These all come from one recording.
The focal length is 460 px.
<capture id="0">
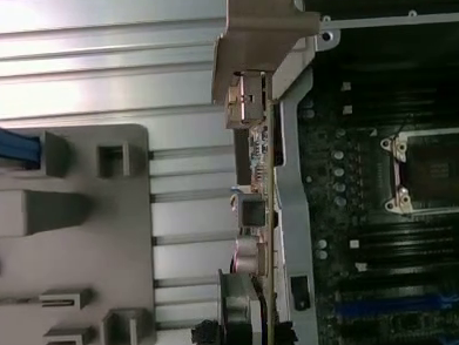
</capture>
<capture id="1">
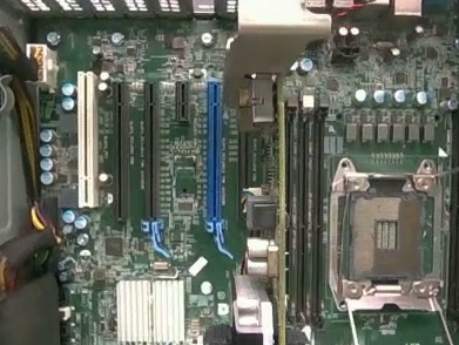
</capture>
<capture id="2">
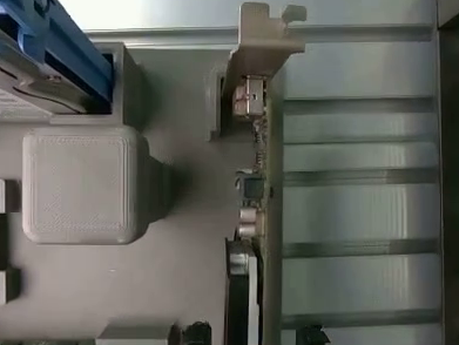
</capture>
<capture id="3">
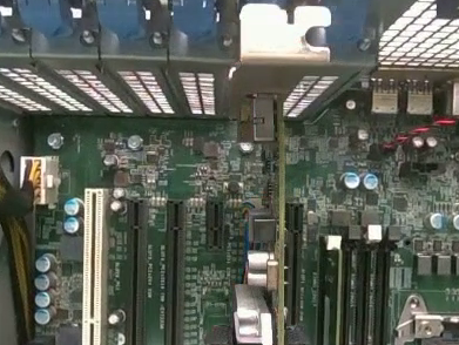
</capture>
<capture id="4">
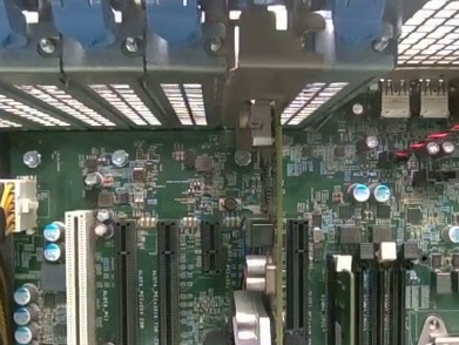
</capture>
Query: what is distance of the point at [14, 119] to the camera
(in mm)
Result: 185 millimetres
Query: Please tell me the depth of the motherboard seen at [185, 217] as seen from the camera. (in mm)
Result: 221 millimetres
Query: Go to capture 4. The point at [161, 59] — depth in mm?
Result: 115 millimetres
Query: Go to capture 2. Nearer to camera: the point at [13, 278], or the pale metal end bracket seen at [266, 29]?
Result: the pale metal end bracket seen at [266, 29]
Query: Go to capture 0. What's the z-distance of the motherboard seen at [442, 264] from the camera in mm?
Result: 408 millimetres
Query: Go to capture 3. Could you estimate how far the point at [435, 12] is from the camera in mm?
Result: 150 millimetres
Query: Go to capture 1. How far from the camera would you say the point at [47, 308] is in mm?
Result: 269 millimetres
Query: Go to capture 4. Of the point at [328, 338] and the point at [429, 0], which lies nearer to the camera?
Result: the point at [429, 0]
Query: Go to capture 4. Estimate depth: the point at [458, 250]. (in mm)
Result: 223 millimetres
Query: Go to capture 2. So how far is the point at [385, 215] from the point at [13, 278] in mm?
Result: 204 millimetres
